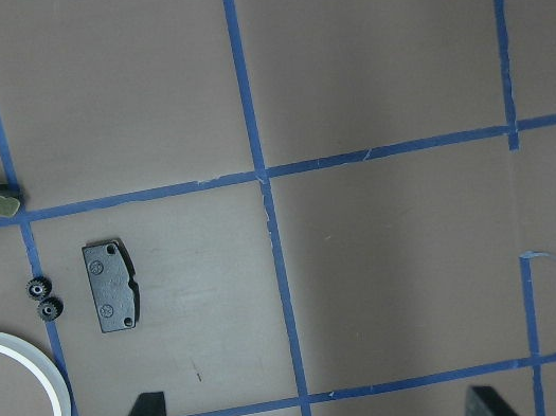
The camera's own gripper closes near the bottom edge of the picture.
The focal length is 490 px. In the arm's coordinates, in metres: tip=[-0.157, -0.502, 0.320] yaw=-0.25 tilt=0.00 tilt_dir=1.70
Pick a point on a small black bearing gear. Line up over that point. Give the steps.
Small black bearing gear: pixel (51, 307)
Spot straight below the gripper: (289, 245)
Offset right in the picture ≈ -0.238 m
Offset up in the picture ≈ -0.057 m
Picture right, in the arm's axes = (cos(yaw), sin(yaw)) = (cos(-0.25), sin(-0.25)) = (0.969, -0.247)
Picture up, in the arm's axes = (-sin(yaw), cos(yaw)) = (0.247, 0.969)
Move = offset right × picture right + offset up × picture up = -0.238 × (0.969, -0.247) + (-0.057) × (0.247, 0.969) = (-0.245, 0.004) m
New position = tip + move = (-0.157, -0.502) + (-0.245, 0.004) = (-0.402, -0.498) m
Distance to move = √((-0.245)² + 0.004²) = 0.245 m
Lined up before moving (within 0.02 m)? 0.245 ≥ 0.02, so no
